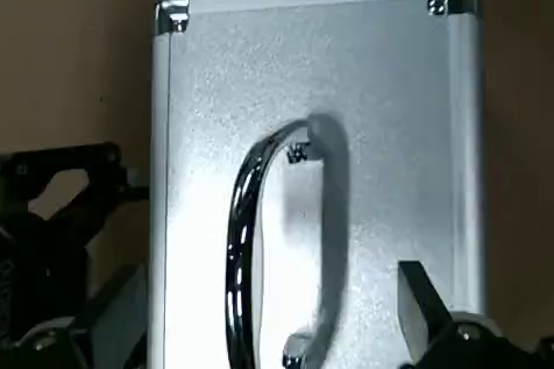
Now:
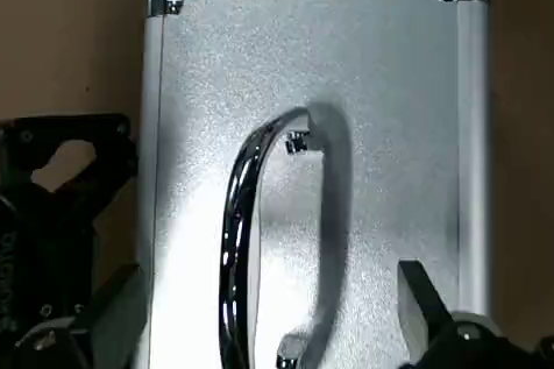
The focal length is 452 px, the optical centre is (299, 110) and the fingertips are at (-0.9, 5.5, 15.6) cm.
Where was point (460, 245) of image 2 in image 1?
[455, 246]
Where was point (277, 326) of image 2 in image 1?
[282, 327]
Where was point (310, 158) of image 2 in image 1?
[310, 168]
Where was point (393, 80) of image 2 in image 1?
[388, 92]
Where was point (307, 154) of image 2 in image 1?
[308, 163]
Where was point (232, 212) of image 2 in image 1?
[236, 220]
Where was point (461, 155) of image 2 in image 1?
[454, 162]
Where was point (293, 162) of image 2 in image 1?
[295, 171]
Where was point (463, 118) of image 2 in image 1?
[456, 127]
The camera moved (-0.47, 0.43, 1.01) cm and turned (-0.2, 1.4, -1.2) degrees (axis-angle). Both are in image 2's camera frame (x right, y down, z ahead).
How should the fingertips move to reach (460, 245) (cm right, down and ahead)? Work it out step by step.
Match in image 1: (455, 246)
Lens distortion: small
Without the rotation = (455, 246) rotated by (0.2, -1.4, 1.2) degrees = (440, 246)
Disparity in x = 440 - 460 = -20 px
Pixels from centre = 440 - 299 = 141 px
Depth = (focal length * move right - pixels from centre * move ahead) / disparity = (452 * (-0.47) - 141 * 1.01) / (-20) = (-212.44 - 142.41) / (-20) = -354.85 / (-20) = 17.7 cm
Right of the camera = (x - centre x) * depth / focal length = (460 - 299) * 17.7 / 452 = 6.3 cm
Down from the camera = (y - centre y) * depth / focal length = (245 - 110) * 17.7 / 452 = 5.3 cm
Offset = (right, down, depth) - fingertips = (6.3, 5.3, 17.7) - (-0.9, 5.5, 15.6) = (7.2, -0.2, 2.1) cm
Between the fingers? no
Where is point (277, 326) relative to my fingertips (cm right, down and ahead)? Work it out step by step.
Match in image 1: (282, 327)
Lens distortion: small, but the shift is too small to rely on once the turn is undone
Depth by eye ≈ 18.8 cm
Right of the camera = (x - centre x) * depth / focal length = (277 - 299) * 18.8 / 452 = -0.9 cm
Down from the camera = (y - centre y) * depth / focal length = (326 - 110) * 18.8 / 452 = 9.0 cm
Offset = (right, down, depth) - fingertips = (-0.9, 9.0, 18.8) - (-0.9, 5.5, 15.6) = (0.0, 3.5, 3.2) cm
Between the fingers? no
